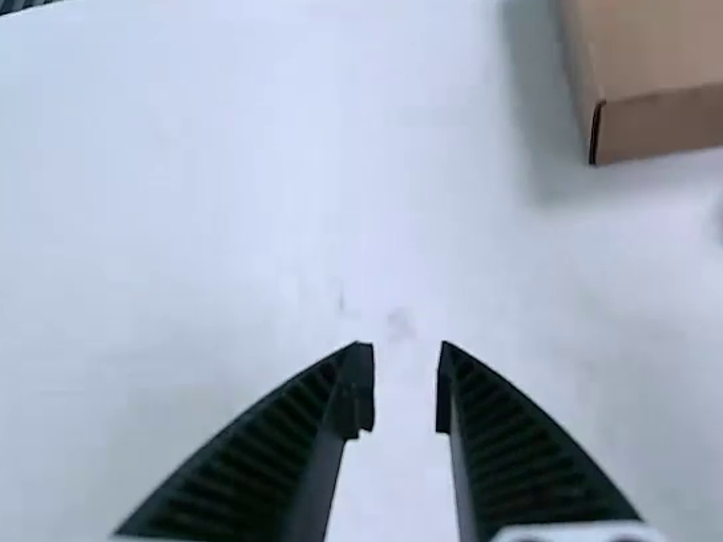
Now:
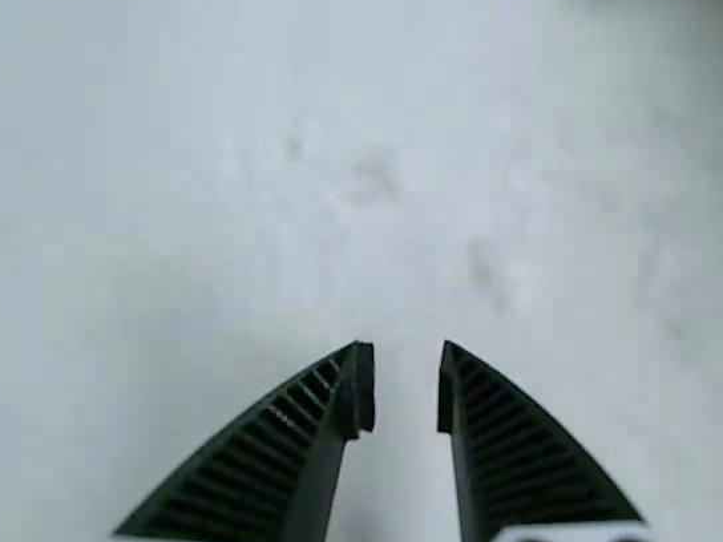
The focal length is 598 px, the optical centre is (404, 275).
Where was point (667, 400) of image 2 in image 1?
hidden
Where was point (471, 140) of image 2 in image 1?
[467, 311]
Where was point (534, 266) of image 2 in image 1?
hidden
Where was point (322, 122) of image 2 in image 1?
[361, 293]
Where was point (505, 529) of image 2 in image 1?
on the gripper
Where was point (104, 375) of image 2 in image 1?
hidden
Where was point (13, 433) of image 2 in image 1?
hidden
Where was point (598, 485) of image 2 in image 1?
on the gripper
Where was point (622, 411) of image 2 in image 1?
hidden
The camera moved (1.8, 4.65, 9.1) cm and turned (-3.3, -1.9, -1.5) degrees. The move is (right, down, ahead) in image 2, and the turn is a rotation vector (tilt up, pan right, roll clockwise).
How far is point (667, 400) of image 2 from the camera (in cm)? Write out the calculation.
In image 1: hidden, so can't triangulate
Depth by eye ≈ 15.6 cm
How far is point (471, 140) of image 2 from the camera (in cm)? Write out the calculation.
In image 1: (467, 311)
Lens distortion: small
With the camera's turn undone = (467, 311) rotated by (3.3, 1.9, 1.5) degrees = (486, 278)
Disparity in y = 278 - 140 = 138 px
Pixels from centre = 278 - 275 = 3 px
Depth = (focal length · move down - pixels from centre · move ahead) / disparity = (598 · 4.65 - 3 · 9.1) / 138 = (2780.7 - 27.3) / 138 = 2753.4 / 138 = 20.0 cm
